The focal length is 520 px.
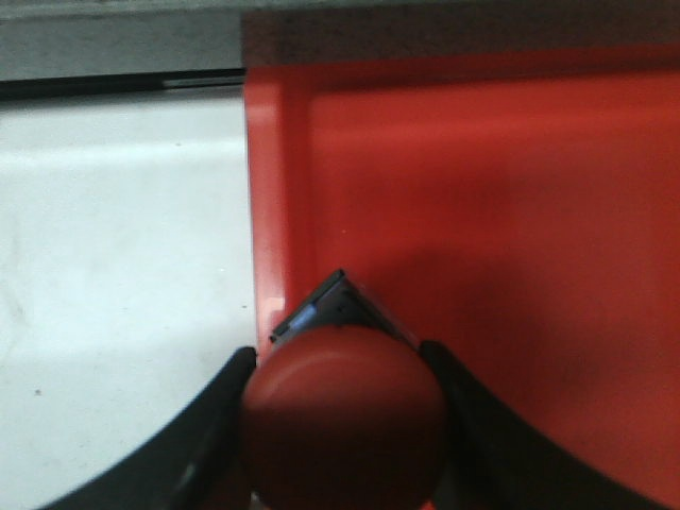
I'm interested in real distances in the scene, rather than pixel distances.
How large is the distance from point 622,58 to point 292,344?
211 mm

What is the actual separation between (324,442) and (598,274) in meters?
0.192

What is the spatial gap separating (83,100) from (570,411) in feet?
0.817

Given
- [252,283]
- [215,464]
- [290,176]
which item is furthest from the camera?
[252,283]

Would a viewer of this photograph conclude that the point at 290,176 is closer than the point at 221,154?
Yes

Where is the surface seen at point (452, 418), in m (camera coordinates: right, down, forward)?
(0.019, 0.029, 0.088)

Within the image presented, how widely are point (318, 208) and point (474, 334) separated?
0.286 ft

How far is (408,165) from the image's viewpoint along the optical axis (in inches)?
9.07

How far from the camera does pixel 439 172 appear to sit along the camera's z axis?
231 mm

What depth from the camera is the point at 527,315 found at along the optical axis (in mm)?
230

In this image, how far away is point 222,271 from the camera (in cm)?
22.4

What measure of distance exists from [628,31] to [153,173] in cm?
18.6

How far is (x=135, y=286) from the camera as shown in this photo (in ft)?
0.730

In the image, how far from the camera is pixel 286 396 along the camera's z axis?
8.3cm

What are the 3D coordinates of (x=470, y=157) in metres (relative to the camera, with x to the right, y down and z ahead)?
(0.059, -0.038, 0.232)

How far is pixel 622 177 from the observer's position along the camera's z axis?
0.771ft

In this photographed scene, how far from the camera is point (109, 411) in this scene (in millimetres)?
219

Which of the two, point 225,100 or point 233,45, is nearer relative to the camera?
point 233,45

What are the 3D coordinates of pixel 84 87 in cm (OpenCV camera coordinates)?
(-10.7, -6.6, 22.4)

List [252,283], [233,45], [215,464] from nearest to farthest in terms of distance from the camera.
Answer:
1. [215,464]
2. [233,45]
3. [252,283]

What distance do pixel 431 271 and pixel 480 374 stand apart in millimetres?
49

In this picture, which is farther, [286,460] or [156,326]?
[156,326]

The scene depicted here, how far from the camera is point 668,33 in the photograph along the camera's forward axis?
0.573ft
